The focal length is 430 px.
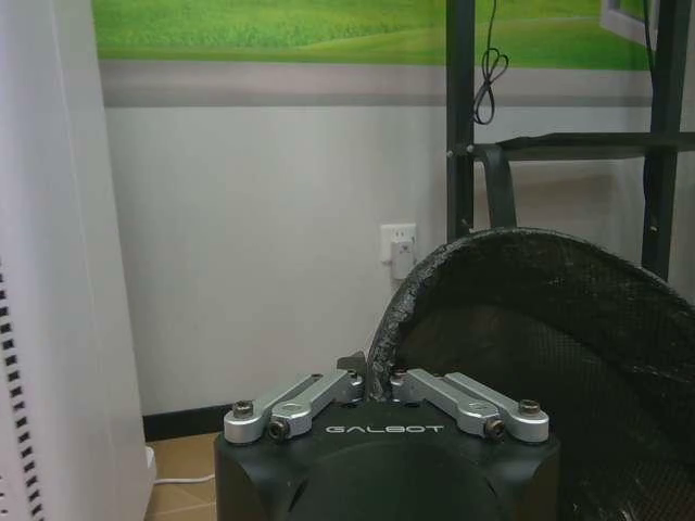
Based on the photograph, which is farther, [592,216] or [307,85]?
[592,216]

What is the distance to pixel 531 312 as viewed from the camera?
26.7 centimetres

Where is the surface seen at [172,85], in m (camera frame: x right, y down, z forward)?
(-0.335, -0.351, 0.819)

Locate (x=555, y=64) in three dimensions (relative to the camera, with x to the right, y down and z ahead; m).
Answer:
(0.485, -0.471, 0.982)

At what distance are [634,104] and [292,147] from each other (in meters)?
0.854

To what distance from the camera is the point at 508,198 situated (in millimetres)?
709

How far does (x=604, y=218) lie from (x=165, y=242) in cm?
104.4

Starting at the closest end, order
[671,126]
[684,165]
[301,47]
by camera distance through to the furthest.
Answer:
[301,47], [671,126], [684,165]

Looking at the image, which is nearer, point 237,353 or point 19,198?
point 19,198

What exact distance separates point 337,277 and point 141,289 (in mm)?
403

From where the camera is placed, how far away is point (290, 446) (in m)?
0.121

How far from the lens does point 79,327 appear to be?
439mm

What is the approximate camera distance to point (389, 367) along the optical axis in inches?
7.12

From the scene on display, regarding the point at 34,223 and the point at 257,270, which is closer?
the point at 34,223

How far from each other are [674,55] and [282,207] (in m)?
0.906

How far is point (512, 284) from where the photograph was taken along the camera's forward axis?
0.257 metres

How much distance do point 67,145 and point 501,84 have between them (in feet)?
2.860

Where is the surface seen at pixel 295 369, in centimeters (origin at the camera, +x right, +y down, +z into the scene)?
(-11.1, 22.5, 94.1)

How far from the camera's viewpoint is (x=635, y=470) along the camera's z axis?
241 mm

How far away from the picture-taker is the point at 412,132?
934 mm

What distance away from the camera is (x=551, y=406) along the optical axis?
26.4cm

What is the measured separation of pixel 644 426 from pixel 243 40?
879 millimetres

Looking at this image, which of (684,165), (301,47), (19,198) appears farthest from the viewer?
(684,165)
